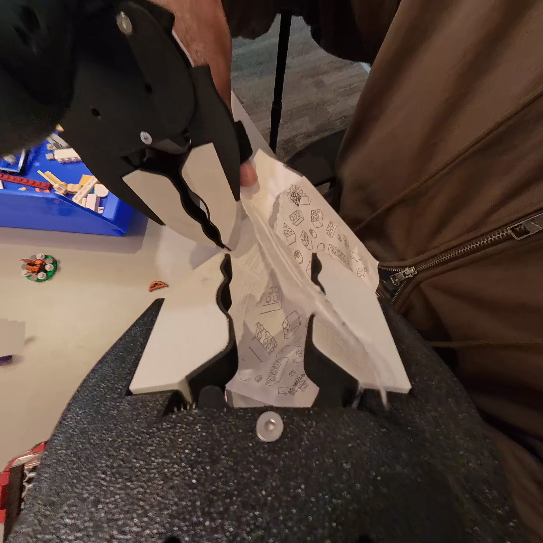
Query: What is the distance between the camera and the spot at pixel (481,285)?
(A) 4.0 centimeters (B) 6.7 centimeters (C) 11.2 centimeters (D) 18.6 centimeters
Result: (D)
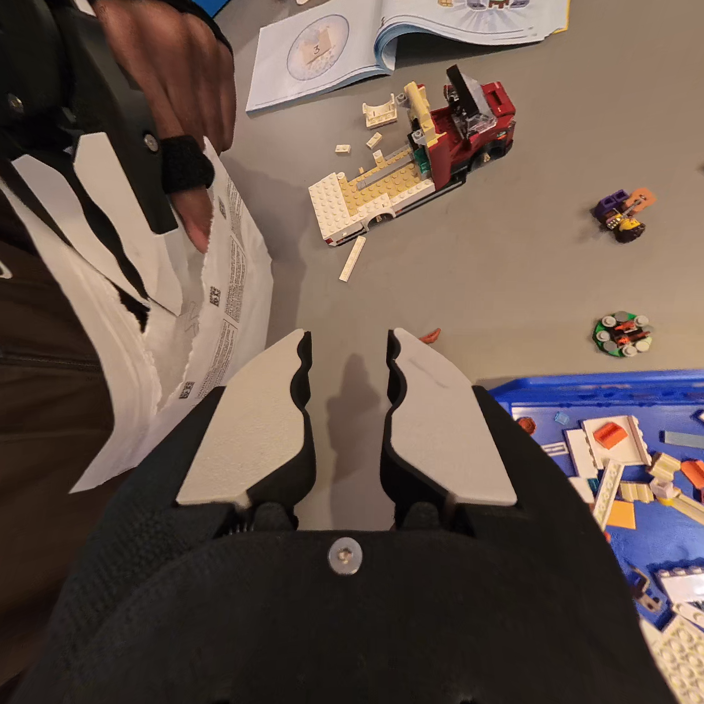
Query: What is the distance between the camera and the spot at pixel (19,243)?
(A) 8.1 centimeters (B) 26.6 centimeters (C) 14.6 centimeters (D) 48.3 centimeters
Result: (B)
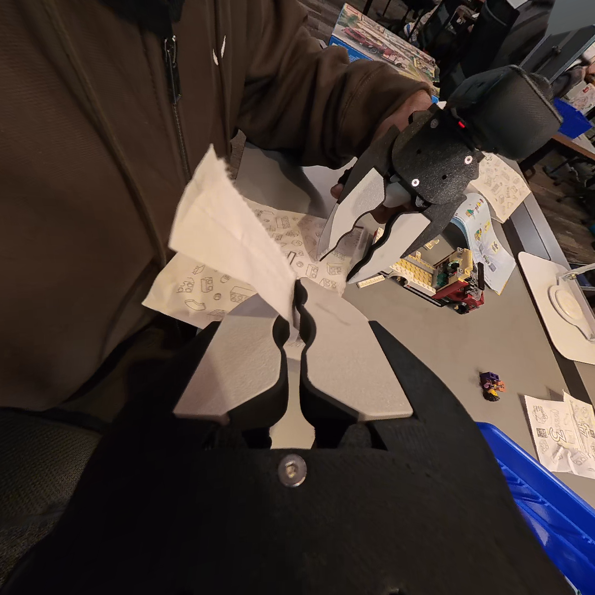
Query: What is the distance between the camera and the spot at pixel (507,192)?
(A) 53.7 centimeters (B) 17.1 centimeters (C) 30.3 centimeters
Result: (A)
